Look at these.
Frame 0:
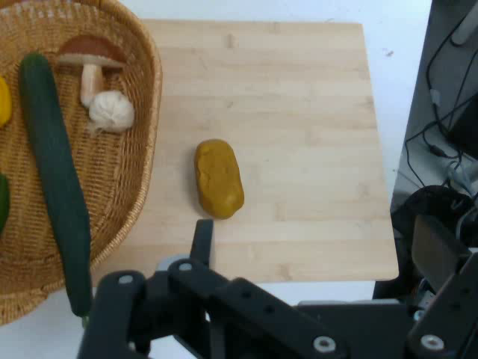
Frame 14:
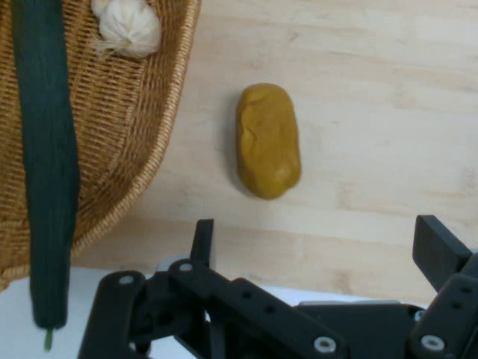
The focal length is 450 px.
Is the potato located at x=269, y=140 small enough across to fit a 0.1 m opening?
yes
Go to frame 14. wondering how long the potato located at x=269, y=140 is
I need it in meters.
0.092 m
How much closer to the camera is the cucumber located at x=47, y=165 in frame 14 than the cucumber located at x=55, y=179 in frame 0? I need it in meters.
0.153 m
